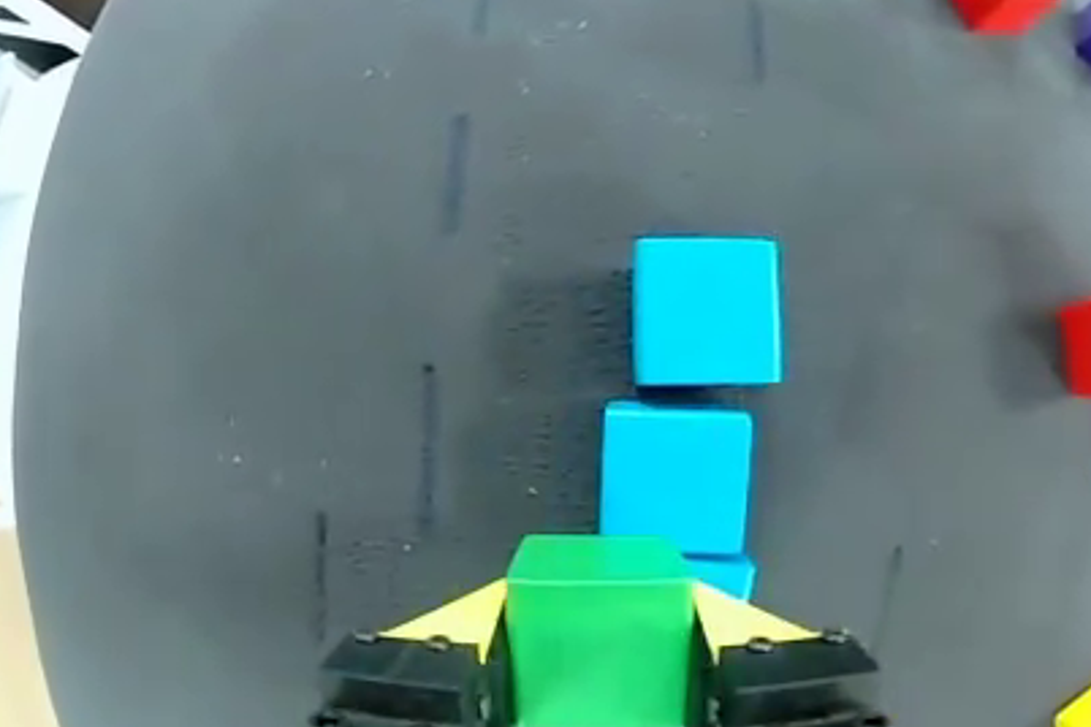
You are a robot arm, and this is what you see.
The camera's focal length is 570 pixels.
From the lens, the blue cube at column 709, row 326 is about 113 millimeters away.
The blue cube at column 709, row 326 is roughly 30 millimeters across.
